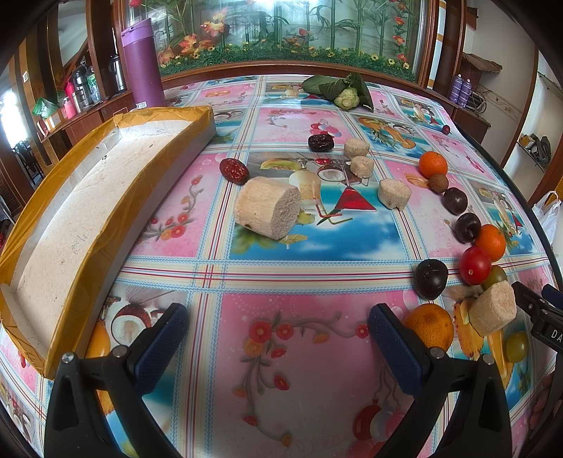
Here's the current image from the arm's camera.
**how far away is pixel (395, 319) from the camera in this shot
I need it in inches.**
3.4 inches

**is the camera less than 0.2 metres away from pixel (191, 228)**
yes

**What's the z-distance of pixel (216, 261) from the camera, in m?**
0.133 metres

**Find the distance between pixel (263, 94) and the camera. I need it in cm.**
34.8 centimetres

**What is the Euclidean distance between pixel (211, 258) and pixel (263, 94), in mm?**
366 millimetres

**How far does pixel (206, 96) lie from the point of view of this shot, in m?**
0.360 metres

